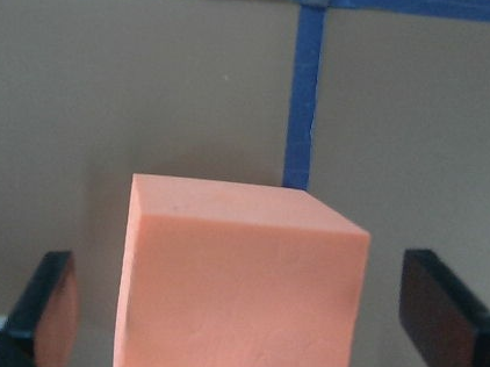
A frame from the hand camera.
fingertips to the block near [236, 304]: 2.2 centimeters
